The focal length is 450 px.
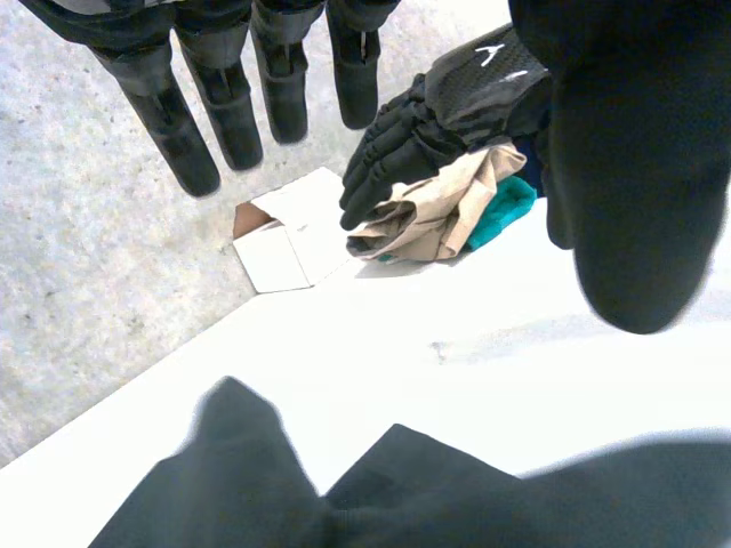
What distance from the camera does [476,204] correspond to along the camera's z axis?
0.56 m

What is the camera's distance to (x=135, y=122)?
723 mm

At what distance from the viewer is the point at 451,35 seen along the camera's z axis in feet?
5.30

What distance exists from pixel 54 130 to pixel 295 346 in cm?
47.5

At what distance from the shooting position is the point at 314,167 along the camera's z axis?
3.362 ft

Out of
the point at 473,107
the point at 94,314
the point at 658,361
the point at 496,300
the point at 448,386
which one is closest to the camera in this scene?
the point at 473,107

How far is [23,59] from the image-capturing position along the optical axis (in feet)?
2.02

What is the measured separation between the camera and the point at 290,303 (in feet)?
2.35

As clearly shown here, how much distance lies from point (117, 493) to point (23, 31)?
637 mm

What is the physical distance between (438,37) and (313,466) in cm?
158.8

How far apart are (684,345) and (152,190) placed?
0.74m

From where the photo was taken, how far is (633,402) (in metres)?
0.25

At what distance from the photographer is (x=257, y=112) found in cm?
91.3

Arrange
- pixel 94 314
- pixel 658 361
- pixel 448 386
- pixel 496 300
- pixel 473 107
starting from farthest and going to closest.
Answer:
1. pixel 94 314
2. pixel 496 300
3. pixel 448 386
4. pixel 658 361
5. pixel 473 107

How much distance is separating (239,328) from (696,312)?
1.925 ft

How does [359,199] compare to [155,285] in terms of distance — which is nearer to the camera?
[359,199]

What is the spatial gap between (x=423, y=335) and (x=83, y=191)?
0.55 meters

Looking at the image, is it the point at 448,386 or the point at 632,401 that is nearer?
the point at 632,401

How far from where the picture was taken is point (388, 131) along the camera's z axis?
267mm

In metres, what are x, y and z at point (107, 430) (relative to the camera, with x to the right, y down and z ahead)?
(-0.304, 0.180, 0.523)

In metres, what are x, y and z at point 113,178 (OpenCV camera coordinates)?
(-0.391, -0.153, 0.688)

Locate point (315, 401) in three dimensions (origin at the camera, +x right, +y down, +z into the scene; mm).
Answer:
(-45, 109, 396)

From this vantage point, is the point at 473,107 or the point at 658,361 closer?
the point at 473,107
